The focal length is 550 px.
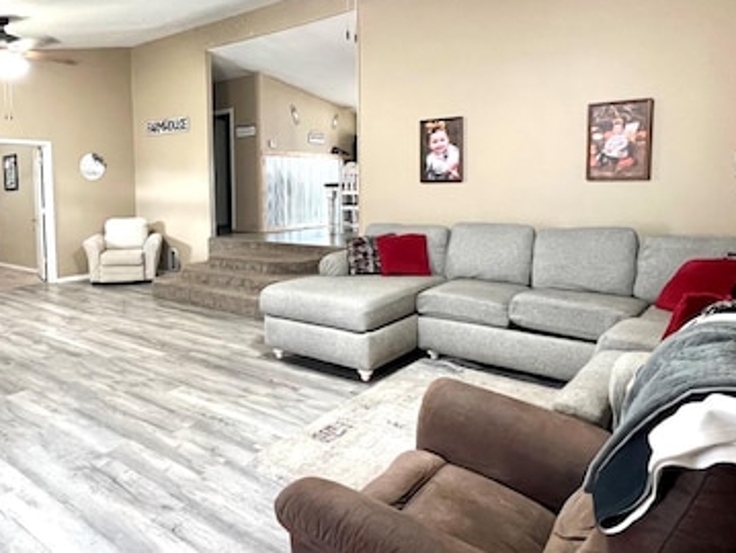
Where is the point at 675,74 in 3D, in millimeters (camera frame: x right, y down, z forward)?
(2060, -1426, 4086)

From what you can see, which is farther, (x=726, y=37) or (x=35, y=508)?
(x=726, y=37)

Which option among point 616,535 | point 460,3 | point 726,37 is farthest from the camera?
point 460,3

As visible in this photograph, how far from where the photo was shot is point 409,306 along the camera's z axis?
14.3 feet

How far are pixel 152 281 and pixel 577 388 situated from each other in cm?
586

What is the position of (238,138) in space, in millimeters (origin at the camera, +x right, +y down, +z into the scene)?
(-2145, -2279, 8523)

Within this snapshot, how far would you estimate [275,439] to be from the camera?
3.06 meters

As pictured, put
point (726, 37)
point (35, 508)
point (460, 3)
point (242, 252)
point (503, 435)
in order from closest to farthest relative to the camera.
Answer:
point (503, 435) < point (35, 508) < point (726, 37) < point (460, 3) < point (242, 252)

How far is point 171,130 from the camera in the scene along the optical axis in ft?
23.8

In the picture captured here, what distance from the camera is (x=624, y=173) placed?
4369mm

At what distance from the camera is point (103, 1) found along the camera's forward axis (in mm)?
4544

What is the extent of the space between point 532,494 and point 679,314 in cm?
161

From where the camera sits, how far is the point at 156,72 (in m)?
7.26

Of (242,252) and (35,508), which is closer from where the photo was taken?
(35,508)

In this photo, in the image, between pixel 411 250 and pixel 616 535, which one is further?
pixel 411 250

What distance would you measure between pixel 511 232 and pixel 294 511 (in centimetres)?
362

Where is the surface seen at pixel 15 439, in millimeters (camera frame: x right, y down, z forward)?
(-1989, 914, 2889)

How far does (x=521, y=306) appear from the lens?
3.98 metres

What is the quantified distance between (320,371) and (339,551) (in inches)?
111

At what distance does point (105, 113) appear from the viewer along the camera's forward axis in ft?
24.1

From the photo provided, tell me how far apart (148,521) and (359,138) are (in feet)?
13.7

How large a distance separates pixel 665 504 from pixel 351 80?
8336 mm

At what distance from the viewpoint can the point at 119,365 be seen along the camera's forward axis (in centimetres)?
408
